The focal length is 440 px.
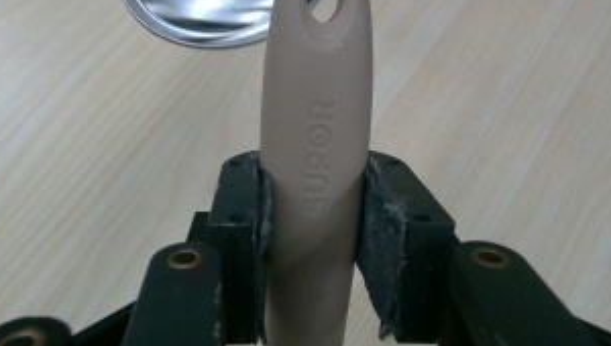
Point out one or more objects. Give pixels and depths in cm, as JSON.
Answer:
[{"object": "long handle", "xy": [312, 147], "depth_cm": 9.0}]

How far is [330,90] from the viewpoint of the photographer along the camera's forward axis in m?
0.087

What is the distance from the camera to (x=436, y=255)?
77mm

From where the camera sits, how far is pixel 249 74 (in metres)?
0.263

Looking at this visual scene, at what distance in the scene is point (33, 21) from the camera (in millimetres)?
277

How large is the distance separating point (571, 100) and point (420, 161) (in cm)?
9.6

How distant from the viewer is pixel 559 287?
222 millimetres

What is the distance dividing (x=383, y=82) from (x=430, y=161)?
0.055m

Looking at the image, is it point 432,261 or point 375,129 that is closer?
point 432,261

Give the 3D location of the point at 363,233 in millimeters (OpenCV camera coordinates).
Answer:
(13, 13, 99)

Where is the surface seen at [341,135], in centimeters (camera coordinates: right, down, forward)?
(0.7, -0.8, 9.0)

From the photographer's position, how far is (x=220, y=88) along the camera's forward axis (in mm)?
260

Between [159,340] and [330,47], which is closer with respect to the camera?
[159,340]

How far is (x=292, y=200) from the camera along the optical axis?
93 mm

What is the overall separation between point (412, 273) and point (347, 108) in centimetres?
3.3

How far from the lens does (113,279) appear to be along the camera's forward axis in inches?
8.71

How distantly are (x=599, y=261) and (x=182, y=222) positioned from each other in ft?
0.689

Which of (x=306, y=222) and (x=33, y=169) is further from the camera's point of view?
(x=33, y=169)
